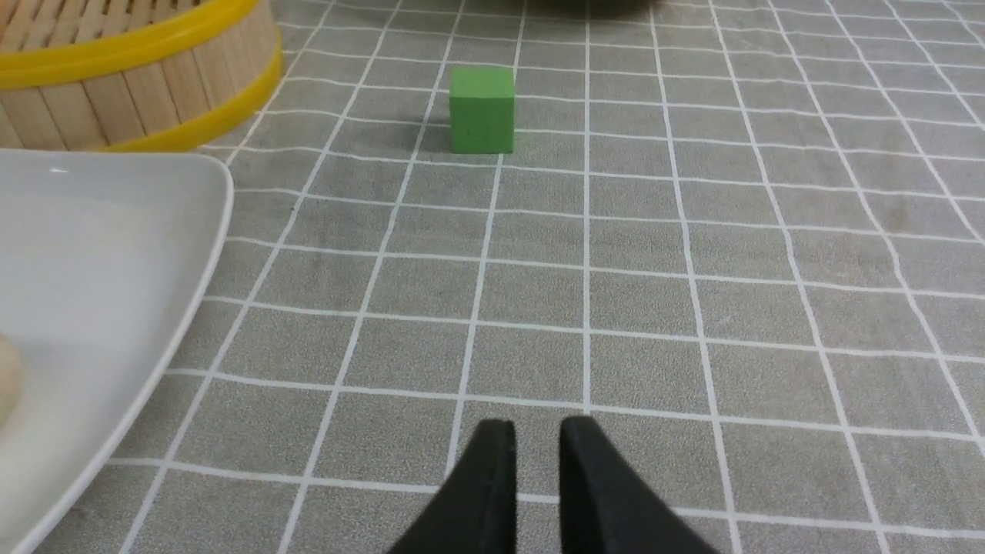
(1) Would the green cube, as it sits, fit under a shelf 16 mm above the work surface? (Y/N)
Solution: N
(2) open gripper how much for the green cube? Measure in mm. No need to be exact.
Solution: 34
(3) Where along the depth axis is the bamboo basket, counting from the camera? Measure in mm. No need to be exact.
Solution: 338
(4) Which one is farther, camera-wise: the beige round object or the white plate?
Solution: white plate
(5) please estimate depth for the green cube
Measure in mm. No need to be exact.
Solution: 370
